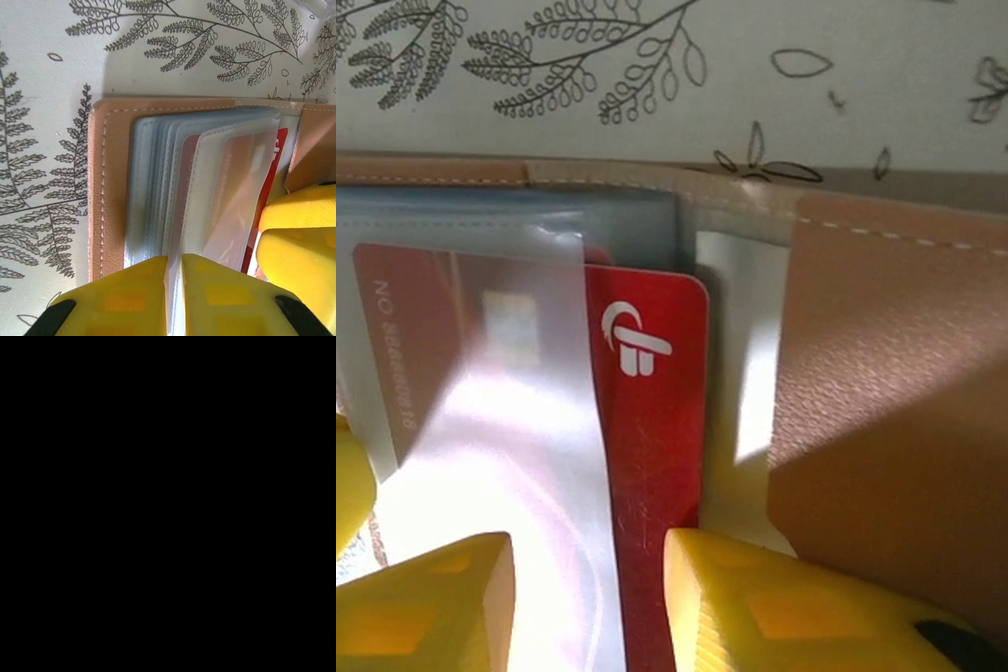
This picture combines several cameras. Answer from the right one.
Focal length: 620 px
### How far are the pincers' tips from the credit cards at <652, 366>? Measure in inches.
I estimate 1.4 in.

